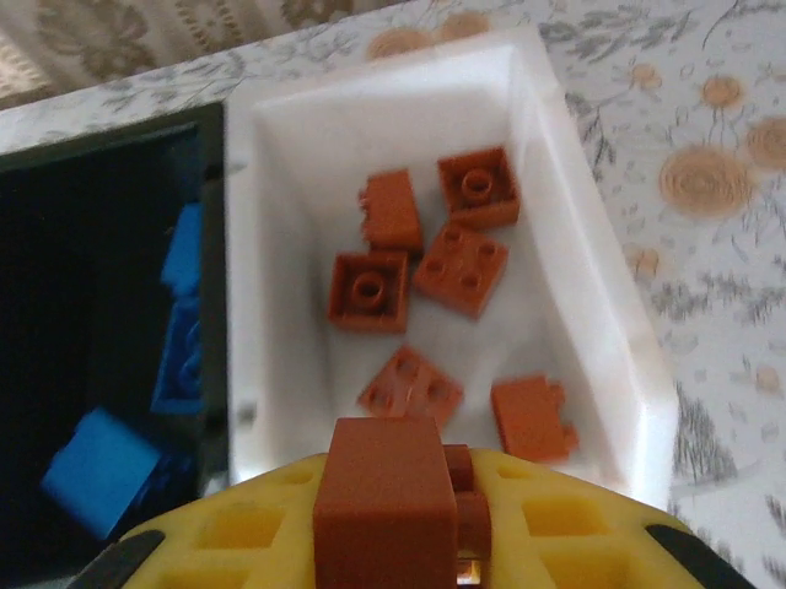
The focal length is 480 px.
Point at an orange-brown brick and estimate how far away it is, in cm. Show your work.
Position in the image: (380, 491)
Endpoints: (315, 503), (456, 503)
Apparent size = 456 - 315 = 141 px
True size ≈ 1.8 cm
Depth = focal length * true size / apparent size = 480 * 1.8 / 141 = 6.1 cm
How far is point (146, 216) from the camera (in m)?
0.230
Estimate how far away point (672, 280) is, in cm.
21.1
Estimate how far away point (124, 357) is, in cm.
23.3
